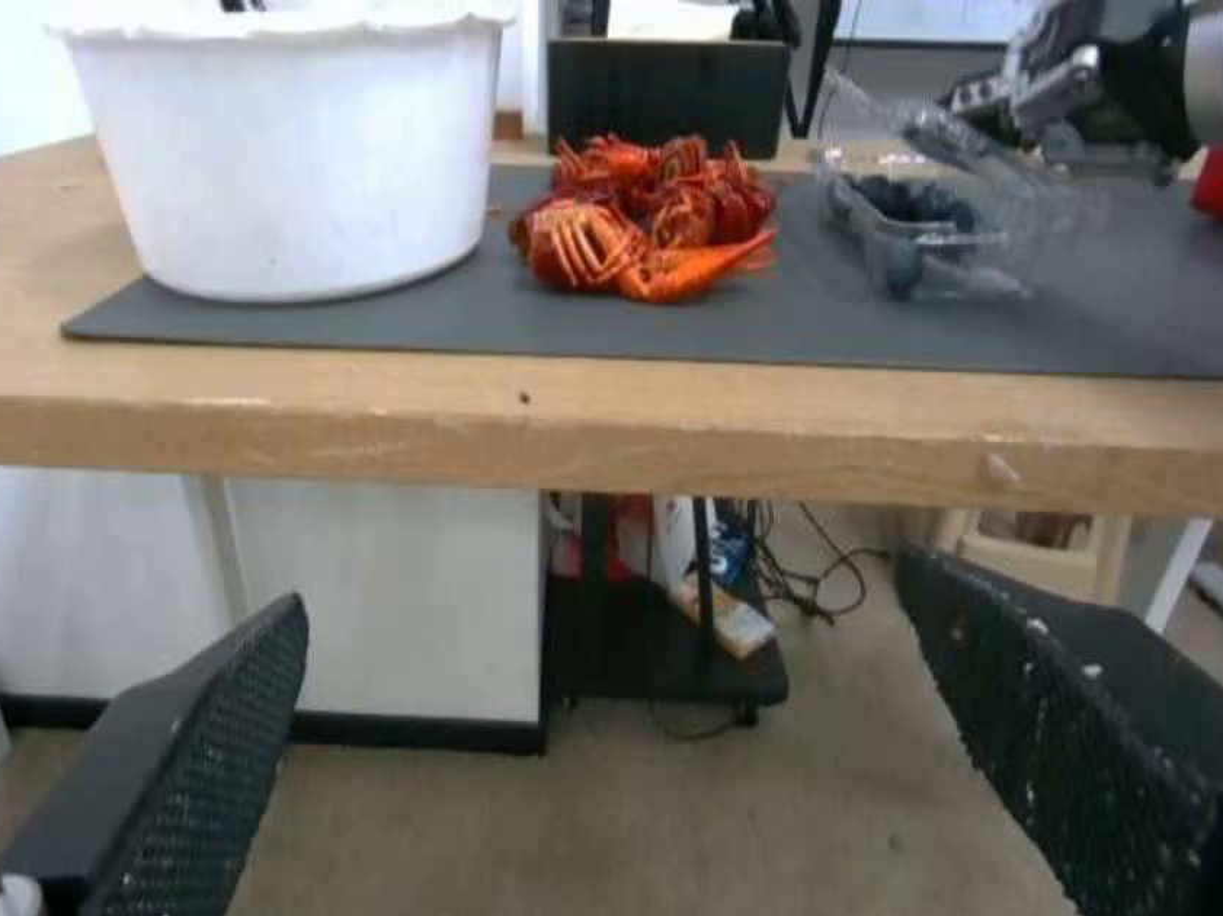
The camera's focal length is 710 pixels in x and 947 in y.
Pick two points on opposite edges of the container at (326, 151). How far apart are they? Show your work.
Real span ≈ 18.6 cm
Edges: (103, 151), (489, 151)
Span in pixels = 489 - 103 = 386 px
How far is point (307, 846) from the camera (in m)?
1.09
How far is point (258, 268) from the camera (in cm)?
33.8
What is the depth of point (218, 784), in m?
0.09
